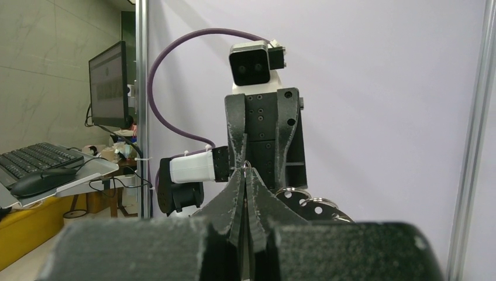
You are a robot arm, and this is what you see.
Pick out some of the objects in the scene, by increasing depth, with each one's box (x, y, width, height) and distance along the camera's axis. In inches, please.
- black computer mouse: [11, 168, 66, 29]; 18.6 in
- grey keyboard tray: [0, 150, 119, 58]; 21.8 in
- black keyboard: [0, 143, 84, 46]; 23.6 in
- black computer monitor: [89, 41, 40, 87]; 26.6 in

